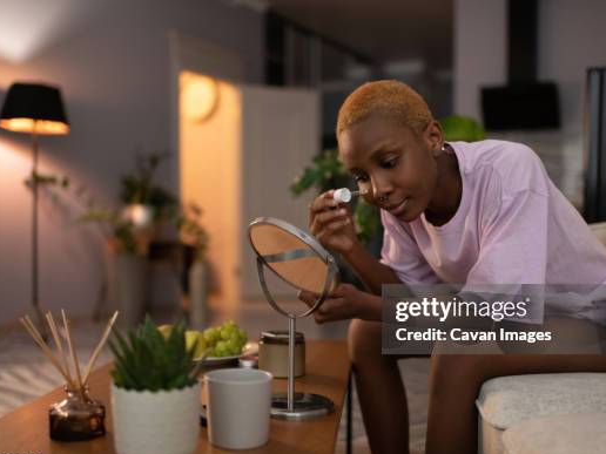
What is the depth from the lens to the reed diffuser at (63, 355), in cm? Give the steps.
Edges: (62, 309), (62, 441)
Actual size parallel to the image plane ≈ 18.8 cm
Size in pixels = 441 − 309 = 132 px
Focal length ≈ 690 px
Distance from the camera = focal length × actual size ÷ size in pixels = 690 × 18.8 ÷ 132 = 98.3 cm
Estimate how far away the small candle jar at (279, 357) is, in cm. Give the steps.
Edges: (281, 330), (281, 378)
Actual size parallel to the image plane ≈ 9.8 cm
Size in pixels = 378 − 330 = 48 px
Distance from the camera = focal length × actual size ÷ size in pixels = 690 × 9.8 ÷ 48 = 140.9 cm
